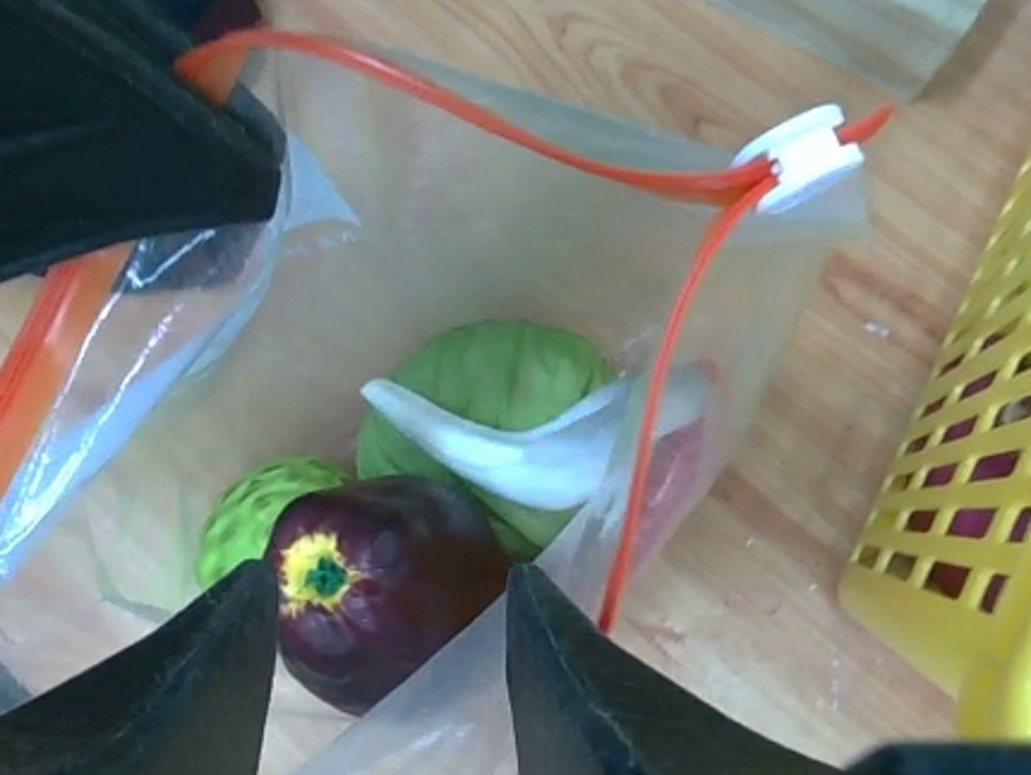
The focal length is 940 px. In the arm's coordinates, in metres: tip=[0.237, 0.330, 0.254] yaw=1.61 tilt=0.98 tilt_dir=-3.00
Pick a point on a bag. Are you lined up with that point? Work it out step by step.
Bag: at (97, 413)
Where the gripper would land if lowered vertically: (463, 578)
Error right in the picture ≈ -0.062 m
Error up in the picture ≈ 0.032 m
Picture right, in the arm's axes = (cos(yaw), sin(yaw)) = (cos(1.61), sin(1.61)) = (-0.039, 0.999)
Picture up, in the arm's axes = (-sin(yaw), cos(yaw)) = (-0.999, -0.039)
Move = error right × picture right + error up × picture up = -0.062 × (-0.039, 0.999) + 0.032 × (-0.999, -0.039) = (-0.030, -0.063) m
Goal = tip + move = (0.237, 0.330) + (-0.030, -0.063) = (0.207, 0.267) m
Length of the move = √((-0.030)² + (-0.063)²) = 0.070 m
Lined up (within 0.02 m)? 0.070 ≥ 0.02, so no
